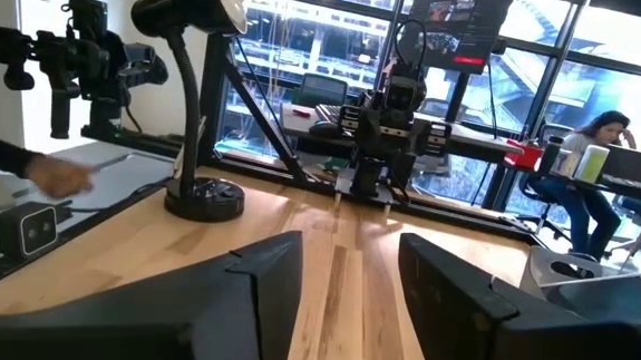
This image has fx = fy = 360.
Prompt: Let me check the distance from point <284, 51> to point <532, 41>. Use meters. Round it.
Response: About 2.2 m apart.

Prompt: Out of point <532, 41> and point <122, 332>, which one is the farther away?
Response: Point <532, 41> lies farther out.

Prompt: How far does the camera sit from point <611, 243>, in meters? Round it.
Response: The camera is 3.0 m from point <611, 243>.

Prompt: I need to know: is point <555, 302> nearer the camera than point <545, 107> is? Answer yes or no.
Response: Yes.

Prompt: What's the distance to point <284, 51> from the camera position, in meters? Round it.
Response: I'd say 3.3 m.

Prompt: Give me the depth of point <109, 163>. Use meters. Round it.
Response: Point <109, 163> sits about 0.7 m away.

